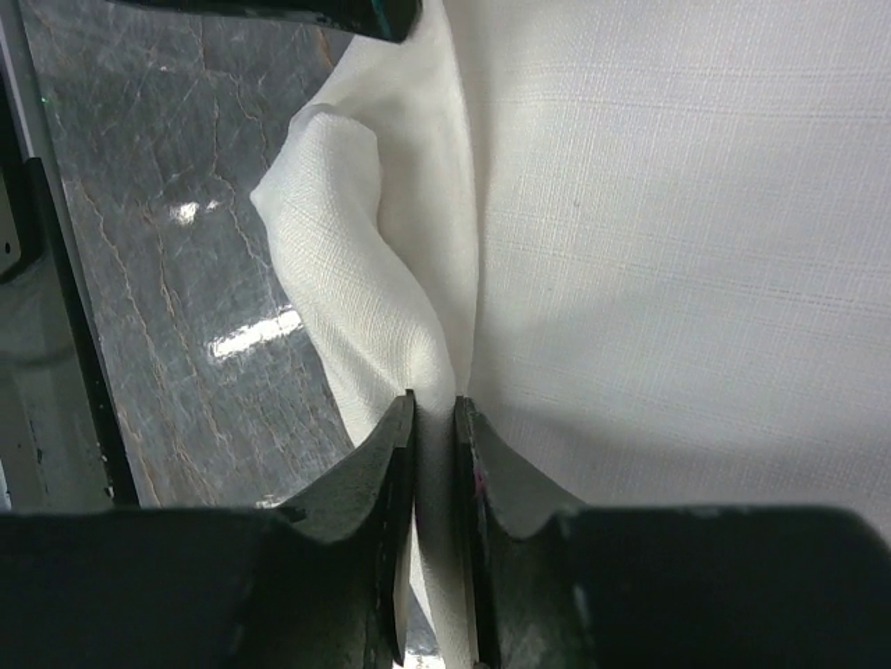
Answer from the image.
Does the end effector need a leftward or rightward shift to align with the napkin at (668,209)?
Right, as far as I can tell.
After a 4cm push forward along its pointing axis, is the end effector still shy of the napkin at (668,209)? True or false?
False
